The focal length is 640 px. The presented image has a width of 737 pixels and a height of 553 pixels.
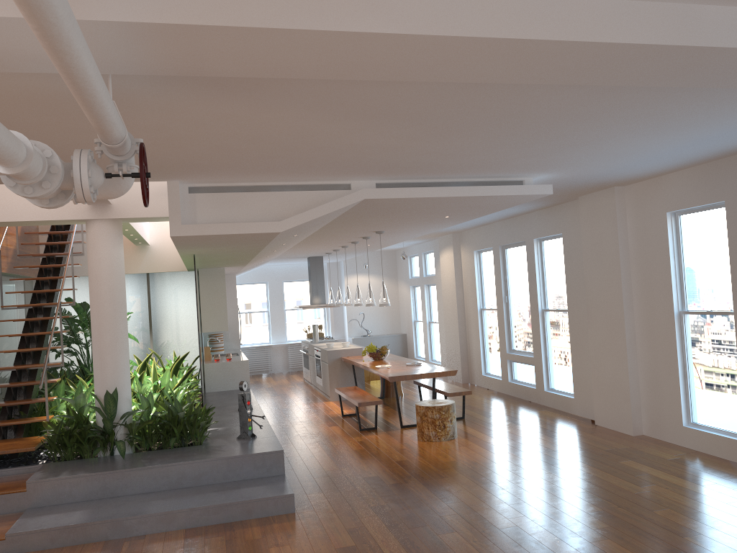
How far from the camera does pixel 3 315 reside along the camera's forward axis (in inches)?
323

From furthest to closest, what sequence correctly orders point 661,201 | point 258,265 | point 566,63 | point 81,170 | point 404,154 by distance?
point 258,265
point 661,201
point 404,154
point 566,63
point 81,170

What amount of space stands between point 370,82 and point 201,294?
7.33 metres

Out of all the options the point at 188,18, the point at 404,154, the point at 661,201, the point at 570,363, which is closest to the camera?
the point at 188,18

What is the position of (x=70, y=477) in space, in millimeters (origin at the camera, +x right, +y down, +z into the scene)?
(-2456, 1660, 5266)

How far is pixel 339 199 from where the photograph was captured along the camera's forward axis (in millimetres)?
5412

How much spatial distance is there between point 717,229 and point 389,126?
148 inches

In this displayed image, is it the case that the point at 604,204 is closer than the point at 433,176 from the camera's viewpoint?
No

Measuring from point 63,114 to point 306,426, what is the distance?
6.06 m

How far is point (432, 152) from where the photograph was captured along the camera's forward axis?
15.2ft

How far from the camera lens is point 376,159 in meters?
4.75

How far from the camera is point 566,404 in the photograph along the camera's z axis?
329 inches

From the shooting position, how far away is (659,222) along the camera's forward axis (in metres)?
6.48

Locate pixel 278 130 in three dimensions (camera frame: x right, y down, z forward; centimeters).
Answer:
(-53, -86, 377)

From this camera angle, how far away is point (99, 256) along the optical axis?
5984 millimetres

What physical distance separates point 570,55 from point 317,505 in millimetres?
4054

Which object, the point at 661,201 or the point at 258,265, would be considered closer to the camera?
the point at 661,201

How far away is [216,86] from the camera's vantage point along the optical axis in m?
2.93

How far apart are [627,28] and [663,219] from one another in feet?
14.4

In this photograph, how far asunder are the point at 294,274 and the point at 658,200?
9.99m

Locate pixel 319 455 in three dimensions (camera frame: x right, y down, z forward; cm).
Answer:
(-53, 194, 692)

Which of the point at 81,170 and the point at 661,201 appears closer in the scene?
the point at 81,170

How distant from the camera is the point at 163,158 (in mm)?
4270
